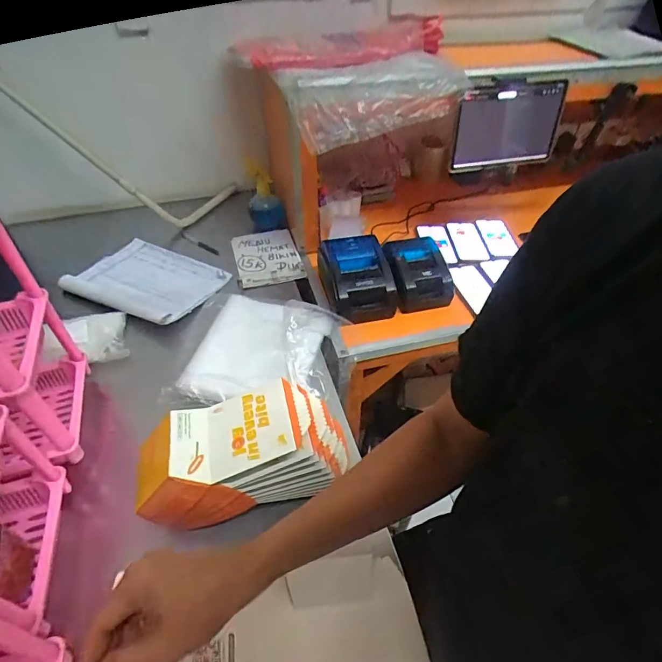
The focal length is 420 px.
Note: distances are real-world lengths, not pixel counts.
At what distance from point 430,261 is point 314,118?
358 mm

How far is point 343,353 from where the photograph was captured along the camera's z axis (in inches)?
30.64

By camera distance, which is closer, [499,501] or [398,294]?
[499,501]

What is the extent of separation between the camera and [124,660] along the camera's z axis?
315 millimetres

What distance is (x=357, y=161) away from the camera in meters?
1.124

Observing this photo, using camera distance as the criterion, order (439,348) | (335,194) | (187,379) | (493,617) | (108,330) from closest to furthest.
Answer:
(493,617), (187,379), (108,330), (439,348), (335,194)

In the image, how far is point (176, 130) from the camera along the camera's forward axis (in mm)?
692

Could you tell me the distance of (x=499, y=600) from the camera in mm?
392

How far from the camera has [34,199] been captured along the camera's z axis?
1030 mm

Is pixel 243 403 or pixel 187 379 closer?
pixel 243 403

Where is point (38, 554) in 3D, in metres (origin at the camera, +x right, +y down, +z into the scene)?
(-0.364, 0.278, 0.523)

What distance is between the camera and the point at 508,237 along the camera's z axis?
106.2 cm

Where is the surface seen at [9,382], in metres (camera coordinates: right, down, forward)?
(-0.362, 0.058, 0.473)

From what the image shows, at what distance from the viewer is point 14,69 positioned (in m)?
0.723

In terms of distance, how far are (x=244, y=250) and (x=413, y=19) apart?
0.709 m

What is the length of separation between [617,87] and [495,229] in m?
0.364

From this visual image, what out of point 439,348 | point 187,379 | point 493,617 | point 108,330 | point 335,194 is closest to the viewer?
point 493,617

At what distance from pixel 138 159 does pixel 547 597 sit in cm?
90.8

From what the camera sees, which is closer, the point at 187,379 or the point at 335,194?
the point at 187,379

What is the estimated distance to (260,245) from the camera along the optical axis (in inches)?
40.25

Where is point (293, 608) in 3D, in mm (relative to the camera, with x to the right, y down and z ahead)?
(-42, 310, 469)

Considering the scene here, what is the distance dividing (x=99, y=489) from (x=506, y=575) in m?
0.577

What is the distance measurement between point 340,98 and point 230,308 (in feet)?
1.416
